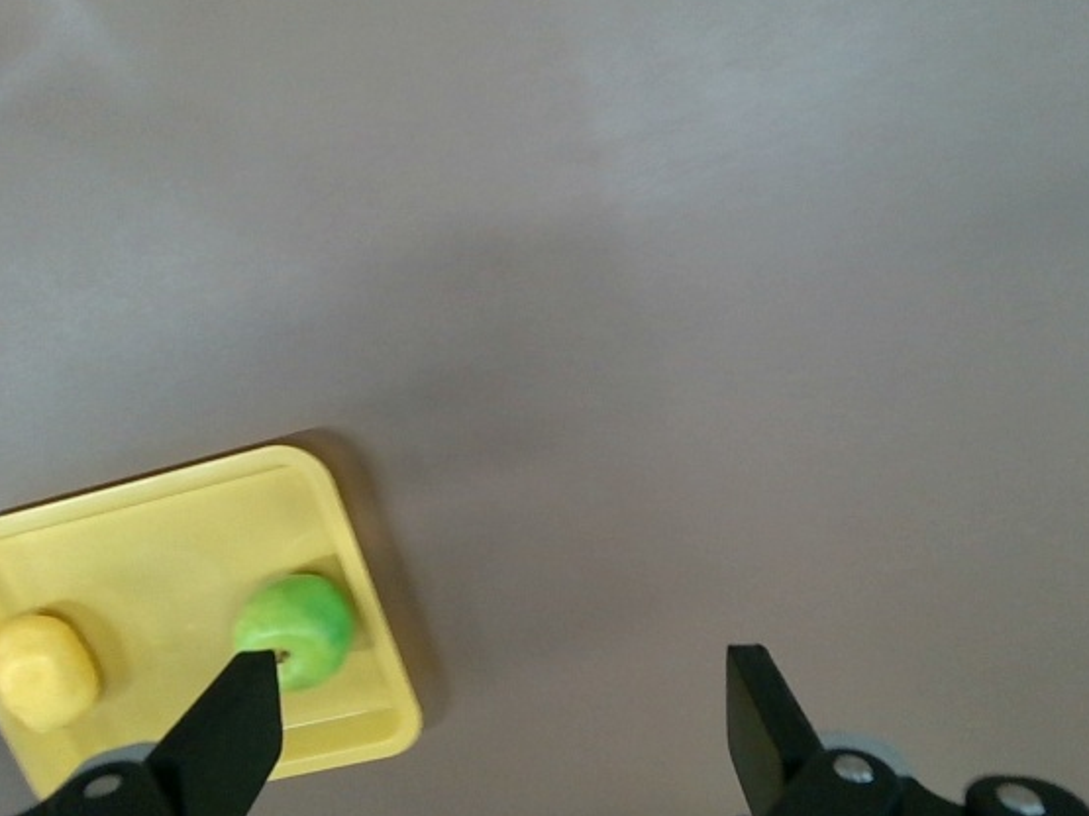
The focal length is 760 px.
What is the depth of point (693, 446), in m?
0.54
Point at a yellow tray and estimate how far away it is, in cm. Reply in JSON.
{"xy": [150, 563], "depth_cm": 59.0}
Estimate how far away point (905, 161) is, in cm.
48.2
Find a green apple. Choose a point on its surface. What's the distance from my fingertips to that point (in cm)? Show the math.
Where the fingertips would meet: at (503, 661), depth ≈ 16.4 cm
Green apple: at (299, 618), depth ≈ 52.8 cm
Ahead = object depth − fingertip depth = 52.8 − 16.4 = 36.4 cm
Right of the fingertips ≈ -16.7 cm
Down from the fingertips ≈ 10.3 cm
Total distance = √(ahead² + right² + down²) = √(36.4² + (-16.7)² + 10.3²) = 41.4 cm
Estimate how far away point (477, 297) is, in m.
0.52
